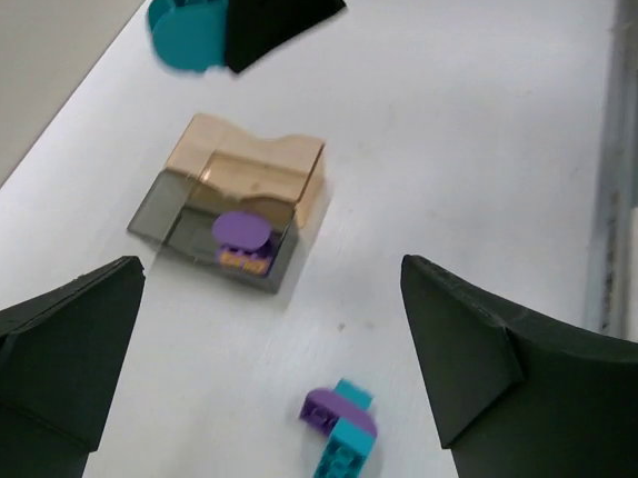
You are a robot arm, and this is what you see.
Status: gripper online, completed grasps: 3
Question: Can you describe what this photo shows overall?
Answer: A white surface holds a tan bin and a grey see-through bin side by side, with a purple and orange block piece in the grey one. Another piece made of teal and purple blocks lies on the surface nearer the camera. Dark gripper fingers show at the lower left and right, and a blurry teal and black object is at the top.

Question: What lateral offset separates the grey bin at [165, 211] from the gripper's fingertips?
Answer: Left: 12.8 cm

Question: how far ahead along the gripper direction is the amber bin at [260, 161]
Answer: ~30.6 cm

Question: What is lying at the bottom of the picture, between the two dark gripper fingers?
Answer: A teal and purple block piece

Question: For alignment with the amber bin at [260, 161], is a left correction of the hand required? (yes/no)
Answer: Yes

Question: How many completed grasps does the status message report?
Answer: 3 grasps

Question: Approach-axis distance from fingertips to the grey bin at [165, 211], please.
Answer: ~23.1 cm

